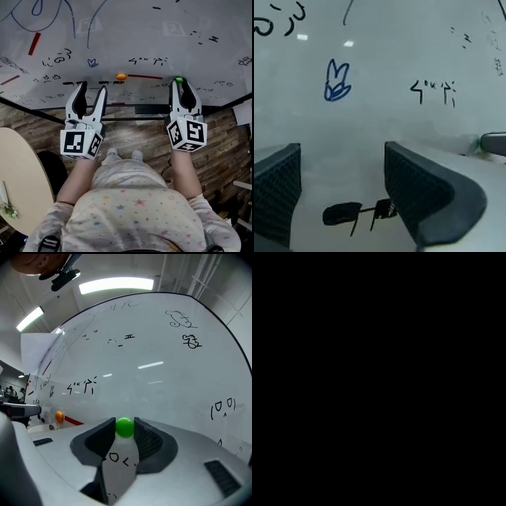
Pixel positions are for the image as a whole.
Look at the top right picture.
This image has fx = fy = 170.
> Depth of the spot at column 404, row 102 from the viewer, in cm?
The spot at column 404, row 102 sits about 18.6 centimetres away.
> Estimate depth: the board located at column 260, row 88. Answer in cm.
The depth is 10.5 centimetres.
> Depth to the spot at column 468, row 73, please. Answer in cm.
I'd estimate 27.6 centimetres.
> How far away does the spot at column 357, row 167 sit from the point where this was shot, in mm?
Its depth is about 155 millimetres.
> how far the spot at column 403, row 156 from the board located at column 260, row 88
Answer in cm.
It's about 10.8 centimetres.
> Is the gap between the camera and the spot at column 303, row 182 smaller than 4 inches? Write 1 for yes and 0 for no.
0
